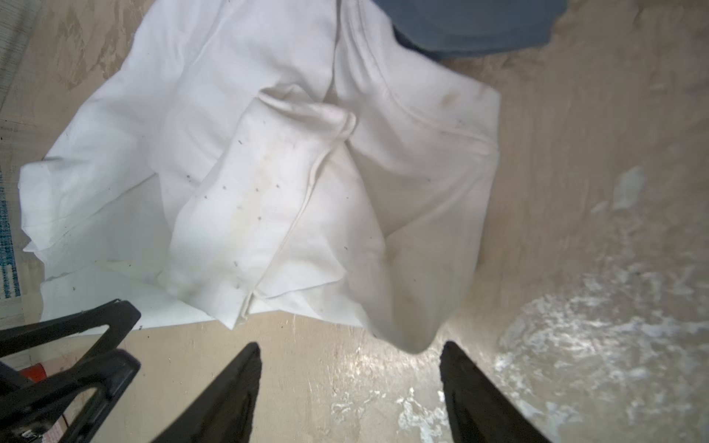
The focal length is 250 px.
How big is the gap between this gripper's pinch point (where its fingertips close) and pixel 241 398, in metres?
0.04

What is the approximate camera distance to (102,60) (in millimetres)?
296

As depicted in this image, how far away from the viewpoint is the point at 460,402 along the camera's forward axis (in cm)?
8.0

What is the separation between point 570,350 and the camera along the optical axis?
0.11m

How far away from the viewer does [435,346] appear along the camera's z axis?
0.14 m

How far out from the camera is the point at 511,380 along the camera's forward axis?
0.12 m

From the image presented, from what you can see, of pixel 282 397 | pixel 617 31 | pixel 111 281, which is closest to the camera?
pixel 617 31

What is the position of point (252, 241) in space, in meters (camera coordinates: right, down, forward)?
(-0.066, 0.014, 0.168)

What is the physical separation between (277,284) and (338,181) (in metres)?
0.08

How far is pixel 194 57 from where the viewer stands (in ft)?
0.64

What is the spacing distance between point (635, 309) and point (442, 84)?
11.9 cm

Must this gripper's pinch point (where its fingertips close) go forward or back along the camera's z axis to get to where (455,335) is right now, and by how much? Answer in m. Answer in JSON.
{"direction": "forward", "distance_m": 0.037}

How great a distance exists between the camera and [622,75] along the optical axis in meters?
0.10

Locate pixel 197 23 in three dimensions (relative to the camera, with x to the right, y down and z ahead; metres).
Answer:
(-0.121, -0.146, 0.196)

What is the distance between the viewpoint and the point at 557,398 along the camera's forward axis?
4.44 inches

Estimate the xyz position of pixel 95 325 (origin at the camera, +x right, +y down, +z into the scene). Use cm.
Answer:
(-15.3, 5.9, 14.8)

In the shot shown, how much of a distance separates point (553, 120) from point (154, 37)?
0.29m

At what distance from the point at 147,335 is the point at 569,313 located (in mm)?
375

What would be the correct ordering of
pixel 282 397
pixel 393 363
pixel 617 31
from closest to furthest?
pixel 617 31 → pixel 393 363 → pixel 282 397

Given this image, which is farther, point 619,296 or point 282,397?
point 282,397

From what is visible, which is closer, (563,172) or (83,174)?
(563,172)

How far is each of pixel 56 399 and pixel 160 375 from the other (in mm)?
204

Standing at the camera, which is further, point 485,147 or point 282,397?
point 282,397

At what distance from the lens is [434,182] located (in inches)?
4.68

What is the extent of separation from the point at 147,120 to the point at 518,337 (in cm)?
33.8

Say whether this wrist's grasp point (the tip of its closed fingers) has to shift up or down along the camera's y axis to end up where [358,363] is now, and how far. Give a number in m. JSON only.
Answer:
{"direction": "down", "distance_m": 0.036}

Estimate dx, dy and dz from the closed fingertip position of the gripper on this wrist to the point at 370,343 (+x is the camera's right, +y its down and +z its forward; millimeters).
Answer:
(14, 22, 60)
